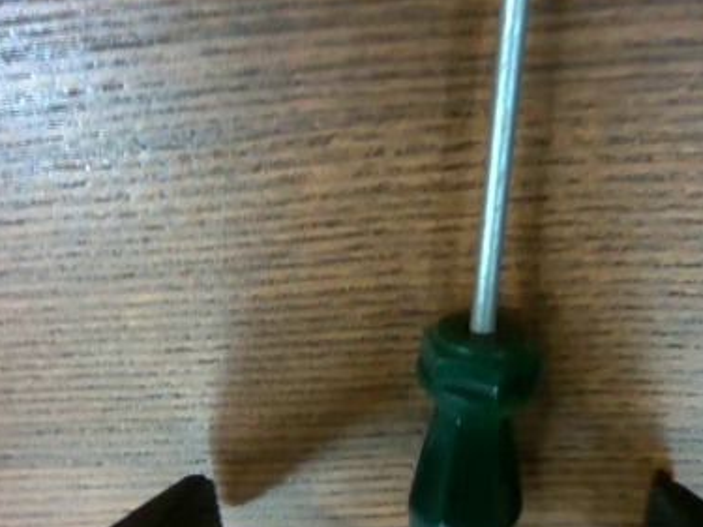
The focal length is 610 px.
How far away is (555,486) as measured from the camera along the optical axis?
9.2cm

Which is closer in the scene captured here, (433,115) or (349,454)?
(433,115)

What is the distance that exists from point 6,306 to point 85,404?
19mm

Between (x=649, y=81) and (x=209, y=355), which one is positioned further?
(x=209, y=355)

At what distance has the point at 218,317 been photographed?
0.300ft

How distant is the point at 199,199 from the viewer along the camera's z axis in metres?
0.085

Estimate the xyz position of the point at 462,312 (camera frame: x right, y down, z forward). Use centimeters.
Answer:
(1.6, 0.7, 8.4)

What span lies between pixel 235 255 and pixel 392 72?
0.033 meters

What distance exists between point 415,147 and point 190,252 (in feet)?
0.115

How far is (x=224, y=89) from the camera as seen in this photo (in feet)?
0.261

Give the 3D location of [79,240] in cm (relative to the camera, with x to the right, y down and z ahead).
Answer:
(-3.8, -0.3, 9.1)

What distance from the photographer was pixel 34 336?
0.322 feet

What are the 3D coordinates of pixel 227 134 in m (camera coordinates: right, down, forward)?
(-0.015, -0.017, 0.081)

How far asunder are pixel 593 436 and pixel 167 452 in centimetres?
6.8

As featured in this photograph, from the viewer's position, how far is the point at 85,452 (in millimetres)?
105

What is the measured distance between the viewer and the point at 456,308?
8.4 centimetres

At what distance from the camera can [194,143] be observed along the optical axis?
83 millimetres

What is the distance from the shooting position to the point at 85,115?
3.31 inches

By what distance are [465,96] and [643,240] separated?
0.030 m

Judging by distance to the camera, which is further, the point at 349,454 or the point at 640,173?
the point at 349,454

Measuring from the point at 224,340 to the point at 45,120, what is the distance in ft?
0.122
